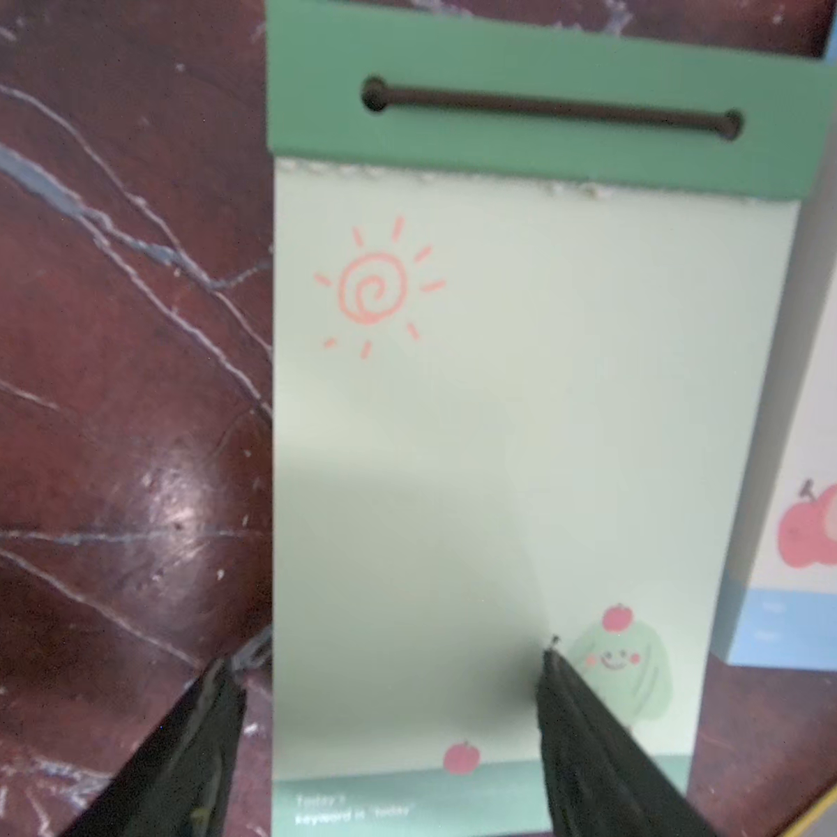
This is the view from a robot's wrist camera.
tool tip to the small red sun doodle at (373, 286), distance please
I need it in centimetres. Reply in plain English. Straight-line range from the fingertips to the small red sun doodle at (373, 286): 7.2cm.
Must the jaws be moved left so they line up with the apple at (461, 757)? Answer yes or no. no
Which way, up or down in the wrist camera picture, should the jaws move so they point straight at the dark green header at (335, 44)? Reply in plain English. To point right at the dark green header, the image-frame shift for the gripper is up.
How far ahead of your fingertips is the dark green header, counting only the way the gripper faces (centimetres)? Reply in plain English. Measured along the approach axis, the fingertips are short of the dark green header by 2.0cm.
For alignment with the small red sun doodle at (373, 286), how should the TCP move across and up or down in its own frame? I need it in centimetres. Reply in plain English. The sideways and vertical offset from the gripper's axis to the small red sun doodle at (373, 286) is 0.2cm to the left and 7.0cm up.
